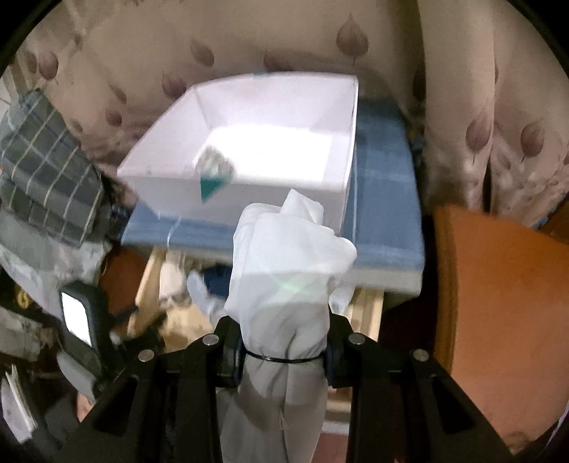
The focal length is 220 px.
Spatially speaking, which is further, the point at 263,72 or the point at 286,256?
the point at 263,72

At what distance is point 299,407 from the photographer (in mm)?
65

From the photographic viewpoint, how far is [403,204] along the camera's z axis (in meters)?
0.265

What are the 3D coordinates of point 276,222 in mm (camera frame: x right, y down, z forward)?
(-3, -7, 91)

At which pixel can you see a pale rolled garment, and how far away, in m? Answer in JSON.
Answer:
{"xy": [284, 270], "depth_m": 0.080}

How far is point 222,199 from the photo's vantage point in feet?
0.726

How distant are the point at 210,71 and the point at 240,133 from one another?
182 millimetres

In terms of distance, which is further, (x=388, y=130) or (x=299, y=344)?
(x=388, y=130)

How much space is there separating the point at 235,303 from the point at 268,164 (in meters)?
0.284

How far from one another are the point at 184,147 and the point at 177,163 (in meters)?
0.038

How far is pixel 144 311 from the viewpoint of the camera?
35.1 cm

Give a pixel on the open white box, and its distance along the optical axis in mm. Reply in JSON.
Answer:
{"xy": [340, 142], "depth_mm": 337}

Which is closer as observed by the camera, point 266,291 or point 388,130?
point 266,291

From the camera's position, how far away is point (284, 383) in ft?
0.224

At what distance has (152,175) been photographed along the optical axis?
0.691ft

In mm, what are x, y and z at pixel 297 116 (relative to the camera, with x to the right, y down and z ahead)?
(24, -215, 336)

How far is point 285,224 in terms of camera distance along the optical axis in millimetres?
90

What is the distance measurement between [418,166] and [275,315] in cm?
38.7

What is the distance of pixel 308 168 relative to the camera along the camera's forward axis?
319 mm
